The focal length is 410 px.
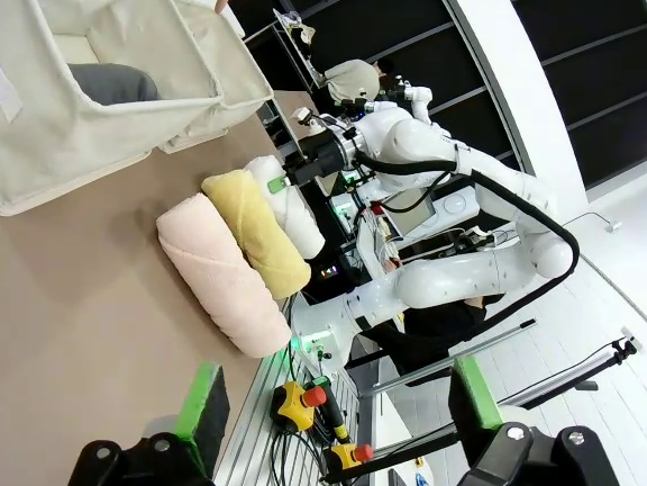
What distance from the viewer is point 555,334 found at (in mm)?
3004

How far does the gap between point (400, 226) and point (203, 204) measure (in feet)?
11.014

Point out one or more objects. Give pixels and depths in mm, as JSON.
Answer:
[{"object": "dark grey towel", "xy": [110, 84], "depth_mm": 359}, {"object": "basket", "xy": [42, 150], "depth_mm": 241}]

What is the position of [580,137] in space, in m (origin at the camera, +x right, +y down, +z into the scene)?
(2.960, -1.245, 3.974)

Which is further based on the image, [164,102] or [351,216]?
[351,216]

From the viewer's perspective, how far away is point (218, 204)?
60.5 cm

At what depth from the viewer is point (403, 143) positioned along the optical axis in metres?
0.736

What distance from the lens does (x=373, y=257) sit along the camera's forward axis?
2358 mm

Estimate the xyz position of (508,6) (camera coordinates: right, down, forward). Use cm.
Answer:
(201.2, -262.7, 364.9)

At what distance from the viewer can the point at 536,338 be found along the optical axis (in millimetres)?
3108

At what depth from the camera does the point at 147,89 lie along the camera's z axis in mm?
421

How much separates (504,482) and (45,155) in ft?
1.049

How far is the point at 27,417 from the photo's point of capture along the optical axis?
0.695 ft

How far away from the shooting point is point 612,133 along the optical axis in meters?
3.856

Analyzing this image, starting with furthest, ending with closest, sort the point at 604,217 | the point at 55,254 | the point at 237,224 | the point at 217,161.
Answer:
1. the point at 604,217
2. the point at 217,161
3. the point at 237,224
4. the point at 55,254

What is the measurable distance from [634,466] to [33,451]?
274.5 cm

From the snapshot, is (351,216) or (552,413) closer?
(351,216)

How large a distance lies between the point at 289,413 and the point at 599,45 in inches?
197.05
